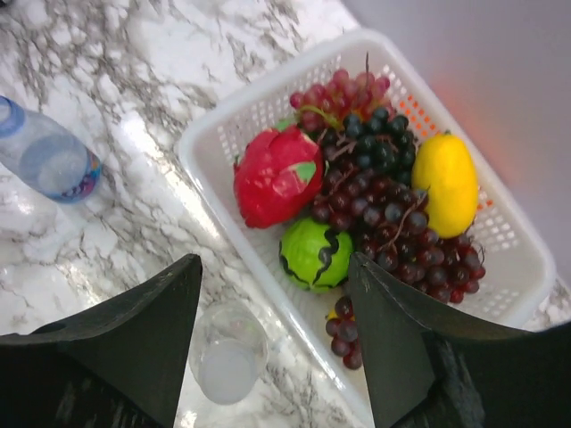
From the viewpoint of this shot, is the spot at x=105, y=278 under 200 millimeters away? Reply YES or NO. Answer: NO
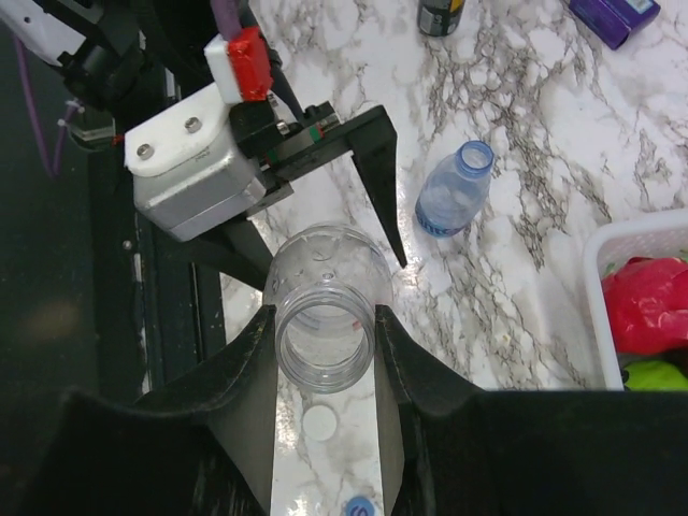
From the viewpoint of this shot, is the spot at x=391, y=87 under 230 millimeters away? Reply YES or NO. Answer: NO
